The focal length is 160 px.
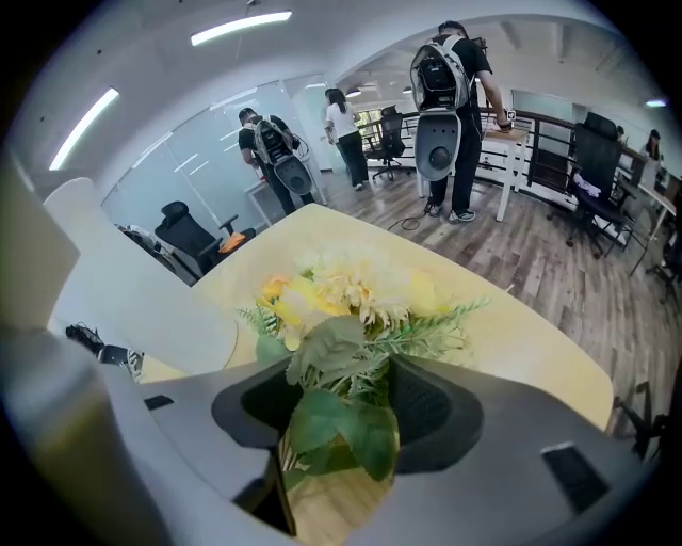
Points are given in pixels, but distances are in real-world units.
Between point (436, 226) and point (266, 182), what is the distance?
2182mm

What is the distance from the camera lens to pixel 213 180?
2.224 meters

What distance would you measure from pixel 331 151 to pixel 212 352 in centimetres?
429.6

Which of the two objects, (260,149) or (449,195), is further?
(449,195)

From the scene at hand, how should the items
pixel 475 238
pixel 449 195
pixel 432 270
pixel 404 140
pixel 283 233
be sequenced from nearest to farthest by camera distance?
pixel 432 270 → pixel 283 233 → pixel 475 238 → pixel 449 195 → pixel 404 140

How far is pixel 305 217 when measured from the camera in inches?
14.69

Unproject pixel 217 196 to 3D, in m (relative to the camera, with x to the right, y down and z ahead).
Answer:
(-2.360, -1.456, 2.397)

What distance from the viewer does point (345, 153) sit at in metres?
2.340

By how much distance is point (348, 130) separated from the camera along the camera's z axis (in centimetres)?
205.9

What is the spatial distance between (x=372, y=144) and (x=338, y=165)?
117.0 centimetres

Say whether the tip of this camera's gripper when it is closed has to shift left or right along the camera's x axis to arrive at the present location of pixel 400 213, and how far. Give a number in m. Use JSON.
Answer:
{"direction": "right", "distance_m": 0.627}

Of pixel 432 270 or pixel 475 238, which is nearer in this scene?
pixel 432 270

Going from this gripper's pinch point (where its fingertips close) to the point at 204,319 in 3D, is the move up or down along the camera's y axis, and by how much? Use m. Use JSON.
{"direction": "down", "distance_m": 0.034}

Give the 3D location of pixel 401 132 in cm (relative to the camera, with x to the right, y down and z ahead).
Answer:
(103.6, -257.8, 228.6)

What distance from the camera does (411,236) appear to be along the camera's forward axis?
1361 mm

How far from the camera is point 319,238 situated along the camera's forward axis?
0.985ft

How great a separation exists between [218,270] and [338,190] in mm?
3070

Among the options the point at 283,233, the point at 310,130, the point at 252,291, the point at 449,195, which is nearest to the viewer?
the point at 252,291

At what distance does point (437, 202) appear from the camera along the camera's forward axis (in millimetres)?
1398

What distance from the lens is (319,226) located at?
12.87 inches

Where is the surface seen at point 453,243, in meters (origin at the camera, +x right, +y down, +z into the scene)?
(0.881, -0.249, 1.148)

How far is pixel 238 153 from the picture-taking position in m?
2.237

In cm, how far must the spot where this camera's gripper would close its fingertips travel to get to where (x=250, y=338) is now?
15.5

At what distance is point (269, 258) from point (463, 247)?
1340 mm

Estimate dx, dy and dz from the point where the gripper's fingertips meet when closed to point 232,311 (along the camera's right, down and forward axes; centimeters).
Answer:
(-18.1, 1.0, 13.2)

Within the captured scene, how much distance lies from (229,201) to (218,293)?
10.883 feet

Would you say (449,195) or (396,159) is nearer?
(449,195)
